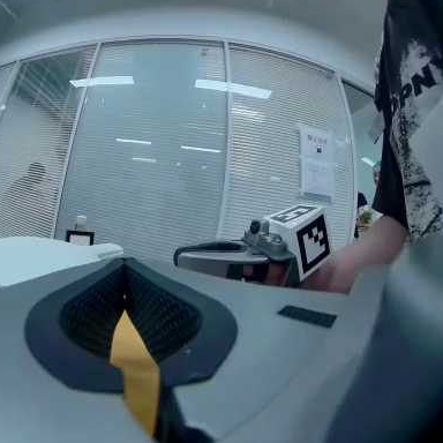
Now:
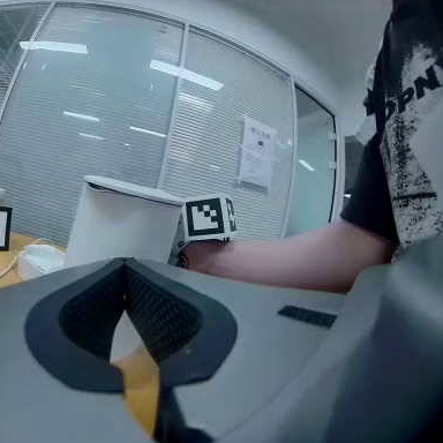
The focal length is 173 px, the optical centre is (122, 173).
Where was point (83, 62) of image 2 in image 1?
[132, 92]
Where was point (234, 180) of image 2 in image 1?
[297, 192]
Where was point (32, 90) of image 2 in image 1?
[93, 124]
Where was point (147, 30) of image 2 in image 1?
[187, 53]
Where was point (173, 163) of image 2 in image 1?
[235, 178]
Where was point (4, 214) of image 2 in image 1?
[87, 238]
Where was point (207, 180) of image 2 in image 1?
[270, 192]
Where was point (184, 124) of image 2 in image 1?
[239, 138]
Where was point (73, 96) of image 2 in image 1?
[131, 126]
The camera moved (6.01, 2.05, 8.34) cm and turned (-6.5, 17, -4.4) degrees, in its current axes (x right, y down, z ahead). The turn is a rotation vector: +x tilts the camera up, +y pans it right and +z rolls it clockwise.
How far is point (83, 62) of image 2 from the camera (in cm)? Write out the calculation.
Same point in image 1: (132, 92)
Lens distortion: too large to triangulate
Depth by eye ≈ 103.6 cm
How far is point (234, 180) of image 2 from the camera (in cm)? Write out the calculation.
Same point in image 1: (297, 192)
Lens distortion: too large to triangulate
Depth by eye ≈ 104.1 cm
